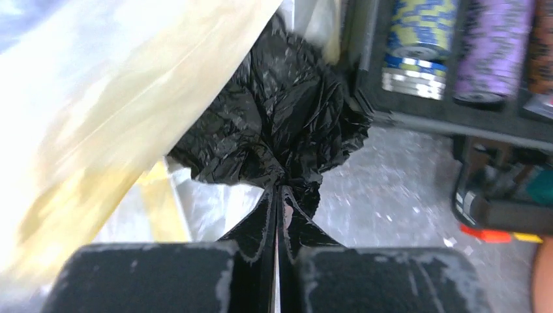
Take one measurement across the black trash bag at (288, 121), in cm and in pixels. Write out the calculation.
Actual size ≈ 8.8 cm
Opposite edges: (243, 181), (330, 68)
Size in the image = √((330 - 243)² + (181 - 68)²) = 143 px
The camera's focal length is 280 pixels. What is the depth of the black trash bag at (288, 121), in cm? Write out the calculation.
Depth = focal length · actual size / size in the image = 280 · 8.8 / 143 = 17.2 cm
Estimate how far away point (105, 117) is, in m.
0.161
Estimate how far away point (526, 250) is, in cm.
26.6
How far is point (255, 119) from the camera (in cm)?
16.6
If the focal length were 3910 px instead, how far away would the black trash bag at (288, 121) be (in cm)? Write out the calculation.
Depth = focal length · actual size / size in the image = 3910 · 8.8 / 143 = 240.6 cm
